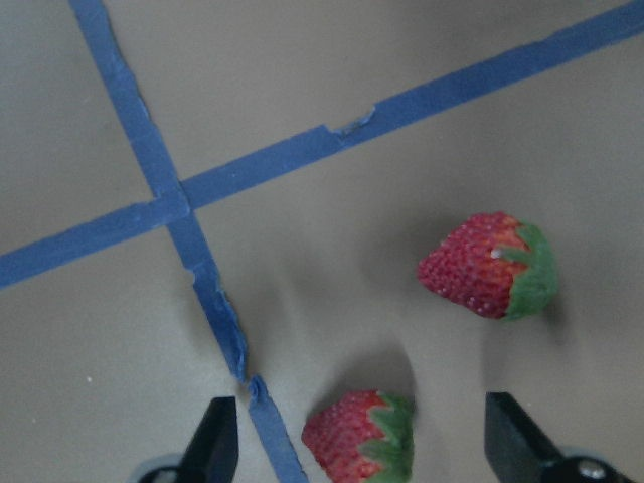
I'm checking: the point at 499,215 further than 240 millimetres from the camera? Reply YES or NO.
NO
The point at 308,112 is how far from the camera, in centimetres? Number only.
14.6
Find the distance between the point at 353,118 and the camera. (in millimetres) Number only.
147
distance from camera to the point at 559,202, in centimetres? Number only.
15.3
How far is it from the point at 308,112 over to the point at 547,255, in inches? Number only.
3.2
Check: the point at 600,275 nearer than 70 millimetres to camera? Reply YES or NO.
NO
